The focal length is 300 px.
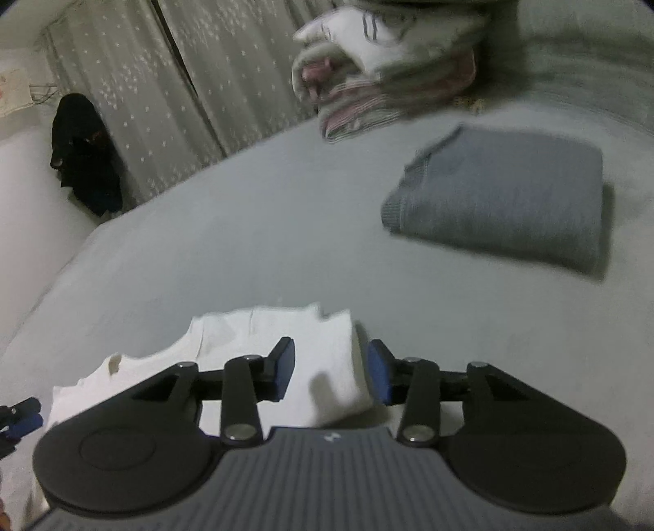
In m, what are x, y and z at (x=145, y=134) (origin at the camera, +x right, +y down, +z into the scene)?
(-1.422, -1.048, 1.849)

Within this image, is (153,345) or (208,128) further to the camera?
(208,128)

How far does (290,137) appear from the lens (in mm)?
1011

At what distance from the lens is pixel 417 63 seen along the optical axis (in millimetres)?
539

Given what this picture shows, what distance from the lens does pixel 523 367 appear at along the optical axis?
0.144m

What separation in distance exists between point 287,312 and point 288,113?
2114mm

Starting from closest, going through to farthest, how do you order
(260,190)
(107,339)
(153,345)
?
(153,345) → (107,339) → (260,190)

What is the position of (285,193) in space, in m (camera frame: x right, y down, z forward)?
(-0.080, -0.137, 0.521)

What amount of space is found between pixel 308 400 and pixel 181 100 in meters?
2.360

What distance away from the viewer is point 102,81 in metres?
1.504

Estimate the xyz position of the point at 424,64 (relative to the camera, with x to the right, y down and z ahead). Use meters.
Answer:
(0.210, -0.466, 0.546)

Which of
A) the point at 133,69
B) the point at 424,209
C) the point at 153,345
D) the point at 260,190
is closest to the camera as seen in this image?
the point at 424,209

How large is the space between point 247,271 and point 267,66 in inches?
80.90

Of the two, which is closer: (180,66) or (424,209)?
(424,209)

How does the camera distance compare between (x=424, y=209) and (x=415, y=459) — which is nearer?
(x=415, y=459)

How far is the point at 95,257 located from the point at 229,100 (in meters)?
1.536

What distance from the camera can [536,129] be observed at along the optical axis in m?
0.361

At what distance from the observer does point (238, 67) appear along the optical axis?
5.686 feet

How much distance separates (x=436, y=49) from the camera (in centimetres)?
51.1

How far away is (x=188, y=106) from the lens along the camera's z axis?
182.1 cm

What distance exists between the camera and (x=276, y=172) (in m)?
0.665

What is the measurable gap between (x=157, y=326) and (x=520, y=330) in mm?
375

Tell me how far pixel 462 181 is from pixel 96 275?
0.878 metres
